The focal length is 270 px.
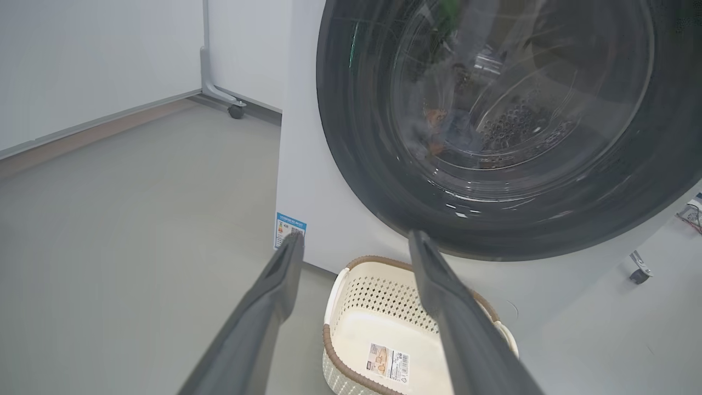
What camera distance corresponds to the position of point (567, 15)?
0.273 meters

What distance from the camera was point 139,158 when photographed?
68.0cm

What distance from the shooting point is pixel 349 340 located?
0.482 meters

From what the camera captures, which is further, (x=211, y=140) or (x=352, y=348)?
(x=211, y=140)

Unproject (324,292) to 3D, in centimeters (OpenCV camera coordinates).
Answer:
(-5.1, 20.4, 53.3)

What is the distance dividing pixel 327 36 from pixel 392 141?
0.163 m

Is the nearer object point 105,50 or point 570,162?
point 570,162

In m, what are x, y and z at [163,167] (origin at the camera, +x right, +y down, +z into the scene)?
(-0.480, -0.056, 0.682)

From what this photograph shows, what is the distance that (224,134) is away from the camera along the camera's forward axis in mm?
854

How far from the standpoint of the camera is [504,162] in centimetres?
37.9

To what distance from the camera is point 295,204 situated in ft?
1.564

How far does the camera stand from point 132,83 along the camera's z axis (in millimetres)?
750

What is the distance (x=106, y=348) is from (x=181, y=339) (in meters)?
0.104

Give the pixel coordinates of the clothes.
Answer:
(439, 129)

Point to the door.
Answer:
(356, 137)

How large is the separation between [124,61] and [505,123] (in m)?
0.929

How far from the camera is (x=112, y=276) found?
0.461m

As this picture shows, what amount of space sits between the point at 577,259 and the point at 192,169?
84.0 cm

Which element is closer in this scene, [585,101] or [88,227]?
[585,101]
